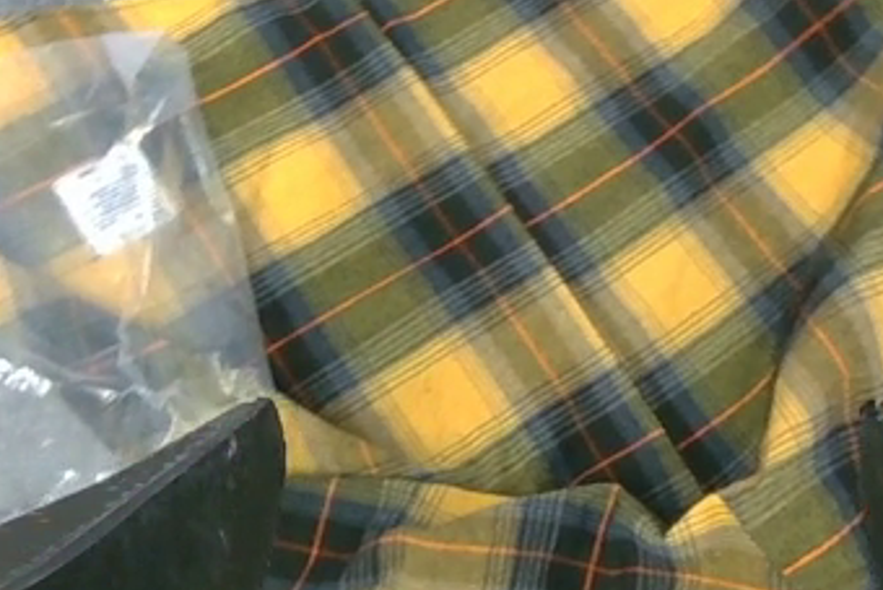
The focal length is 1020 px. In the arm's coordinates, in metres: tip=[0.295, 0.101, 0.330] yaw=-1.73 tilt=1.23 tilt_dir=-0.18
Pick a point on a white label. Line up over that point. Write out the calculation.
White label: at (115, 198)
Spot straight below the gripper: (524, 573)
Gap right in the image ~ -0.198 m
Gap up in the image ~ 0.175 m
Image right, in the arm's axes = (cos(yaw), sin(yaw)) = (cos(-1.73), sin(-1.73)) = (-0.159, -0.987)
Image up, in the arm's axes = (-sin(yaw), cos(yaw)) = (0.987, -0.159)
Move = gap right * image right + gap up * image up = -0.198 * (-0.159, -0.987) + 0.175 * (0.987, -0.159) = (0.204, 0.168) m
New position = tip + move = (0.295, 0.101) + (0.204, 0.168) = (0.499, 0.269) m
Distance to move = sqrt(0.204**2 + 0.168**2) = 0.264 m
Lined up before moving (within 0.02 m)? 0.264 >= 0.02, so no
